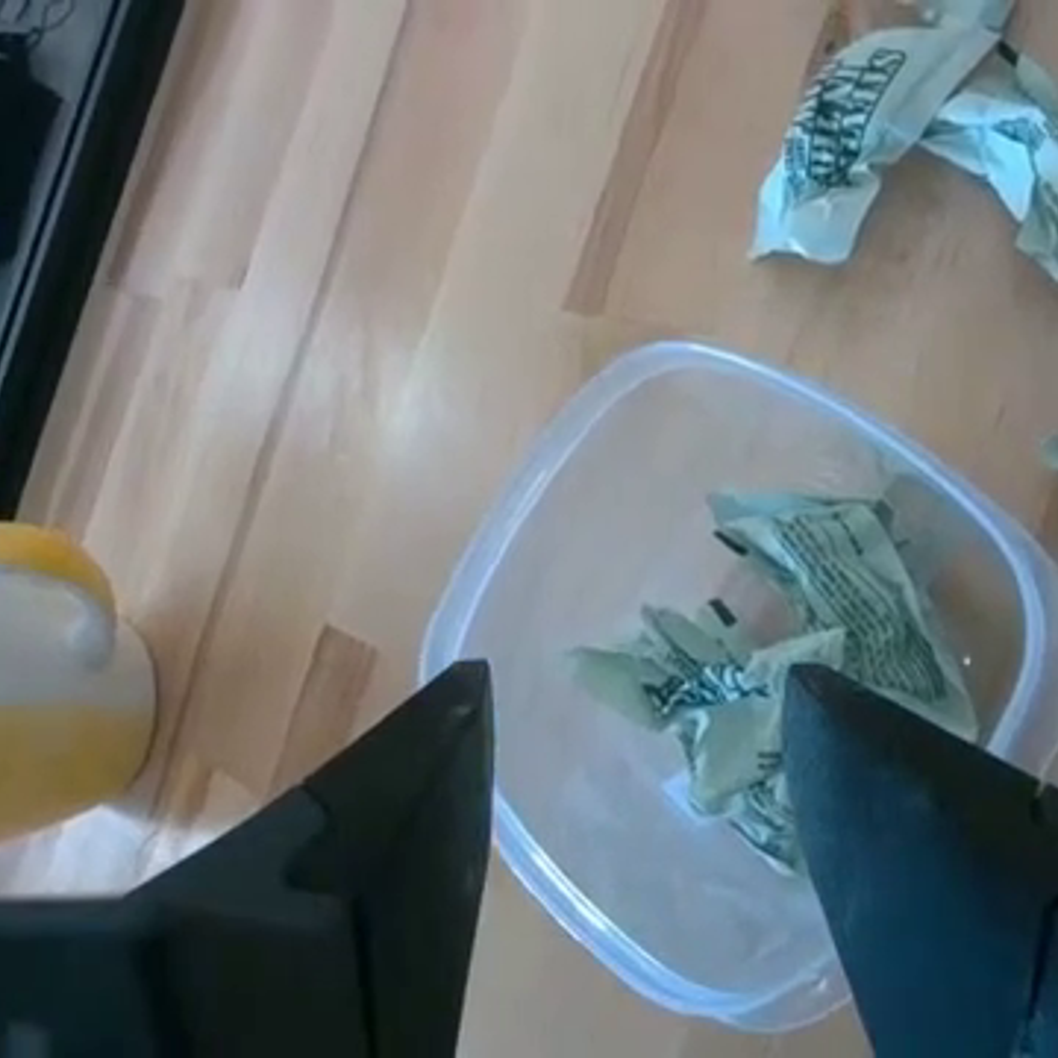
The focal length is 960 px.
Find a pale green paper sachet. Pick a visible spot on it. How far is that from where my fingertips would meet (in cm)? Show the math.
Where the fingertips would meet: pixel (643, 703), depth ~ 11.0 cm
Pale green paper sachet: pixel (883, 86), depth ~ 17.8 cm
Ahead = object depth - fingertip depth = 17.8 - 11.0 = 6.8 cm
Right of the fingertips ~ 5.2 cm
Down from the fingertips ~ -10.4 cm
Total distance = sqrt(ahead**2 + right**2 + down**2) = sqrt(6.8**2 + 5.2**2 + (-10.4)**2) = 13.5 cm
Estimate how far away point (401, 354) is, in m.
0.263
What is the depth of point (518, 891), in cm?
21.1
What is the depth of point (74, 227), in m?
0.359
